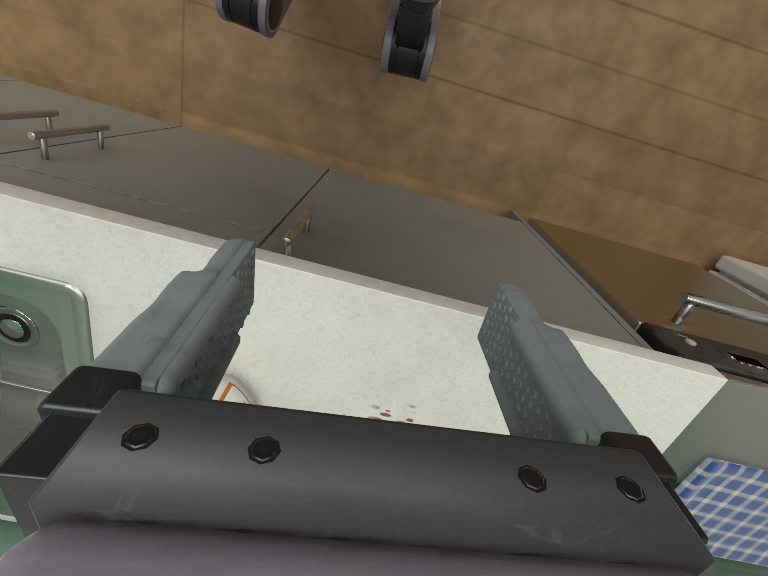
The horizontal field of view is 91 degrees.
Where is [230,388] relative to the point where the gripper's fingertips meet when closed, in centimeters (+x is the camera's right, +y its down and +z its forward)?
(-18.8, 12.3, 31.9)

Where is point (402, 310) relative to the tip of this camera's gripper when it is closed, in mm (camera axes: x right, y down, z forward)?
(25, 24, 288)

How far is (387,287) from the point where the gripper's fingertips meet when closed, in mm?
291

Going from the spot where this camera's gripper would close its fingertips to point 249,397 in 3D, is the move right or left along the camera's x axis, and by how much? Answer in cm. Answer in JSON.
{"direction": "left", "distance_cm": 17.3}

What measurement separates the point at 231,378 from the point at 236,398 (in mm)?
28

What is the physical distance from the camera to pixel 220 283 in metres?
0.112

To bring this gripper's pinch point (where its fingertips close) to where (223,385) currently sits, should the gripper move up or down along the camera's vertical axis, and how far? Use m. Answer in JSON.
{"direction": "down", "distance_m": 0.119}

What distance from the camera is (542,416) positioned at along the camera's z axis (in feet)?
0.348

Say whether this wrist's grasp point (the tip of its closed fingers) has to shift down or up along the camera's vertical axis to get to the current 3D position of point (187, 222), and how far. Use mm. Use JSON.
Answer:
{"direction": "up", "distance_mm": 96}

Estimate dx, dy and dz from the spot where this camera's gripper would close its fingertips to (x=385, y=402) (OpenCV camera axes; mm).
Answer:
(6, 152, 355)

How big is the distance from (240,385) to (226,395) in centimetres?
2.9

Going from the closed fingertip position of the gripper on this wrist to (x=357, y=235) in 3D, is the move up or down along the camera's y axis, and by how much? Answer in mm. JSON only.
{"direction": "up", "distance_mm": 96}

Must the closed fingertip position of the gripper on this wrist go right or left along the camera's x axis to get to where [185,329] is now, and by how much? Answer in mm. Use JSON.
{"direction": "left", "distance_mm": 45}

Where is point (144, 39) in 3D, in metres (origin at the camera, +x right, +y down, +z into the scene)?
(-0.699, -0.726, 1.106)

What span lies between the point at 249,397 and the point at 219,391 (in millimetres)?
46

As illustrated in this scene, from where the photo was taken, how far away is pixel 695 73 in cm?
109.9

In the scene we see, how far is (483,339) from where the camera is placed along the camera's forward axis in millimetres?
156

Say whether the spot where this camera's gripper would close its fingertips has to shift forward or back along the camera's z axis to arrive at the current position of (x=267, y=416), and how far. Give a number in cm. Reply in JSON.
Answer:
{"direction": "back", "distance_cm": 9.1}

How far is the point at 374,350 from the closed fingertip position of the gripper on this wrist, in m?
0.325

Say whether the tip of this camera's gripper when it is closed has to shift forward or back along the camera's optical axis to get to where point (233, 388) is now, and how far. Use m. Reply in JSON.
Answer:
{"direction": "forward", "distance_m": 0.322}
